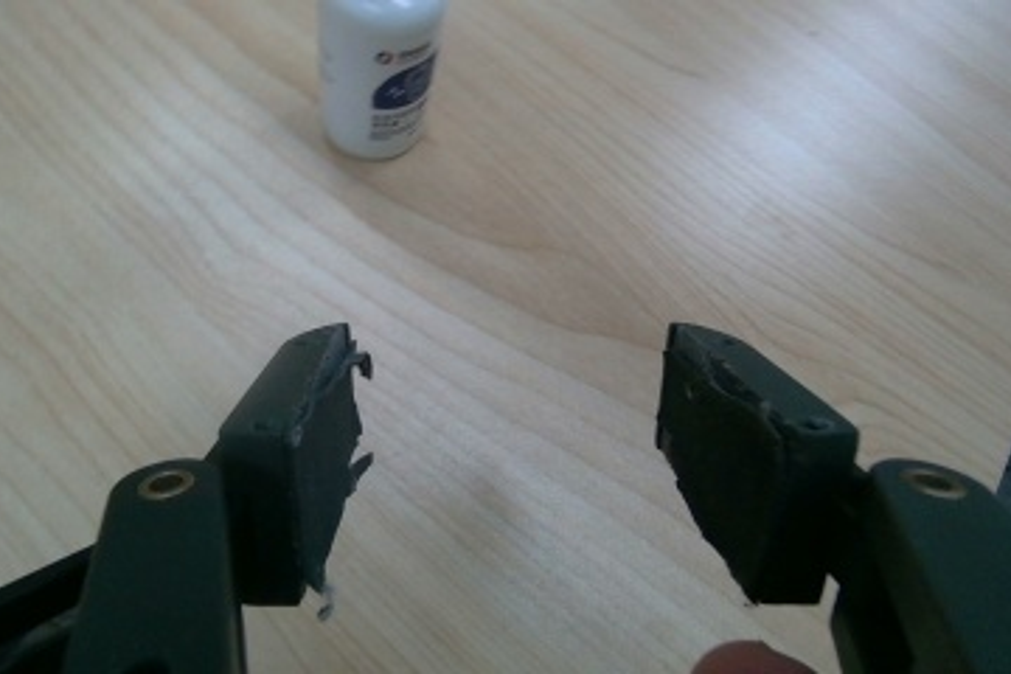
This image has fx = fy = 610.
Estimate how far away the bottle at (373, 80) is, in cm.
16.1
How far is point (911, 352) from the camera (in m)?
0.191
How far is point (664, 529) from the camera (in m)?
0.157
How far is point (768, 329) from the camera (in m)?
0.184
